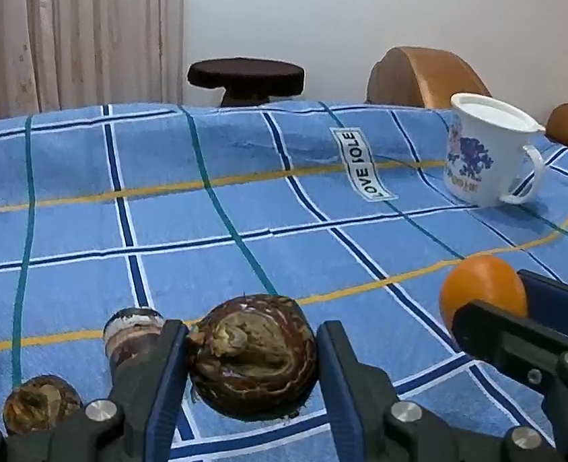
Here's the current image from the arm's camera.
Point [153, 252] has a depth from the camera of 27.7 cm.
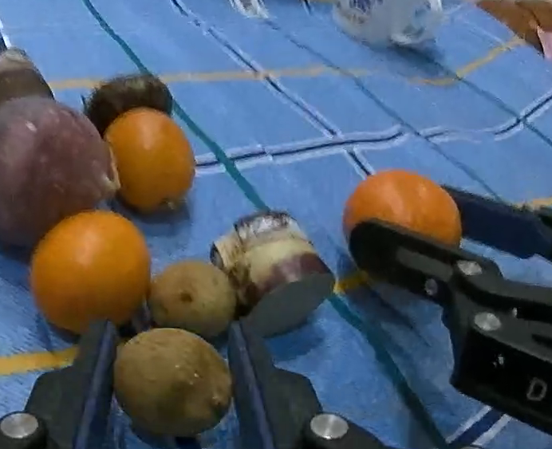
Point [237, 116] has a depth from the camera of 26.1 cm.
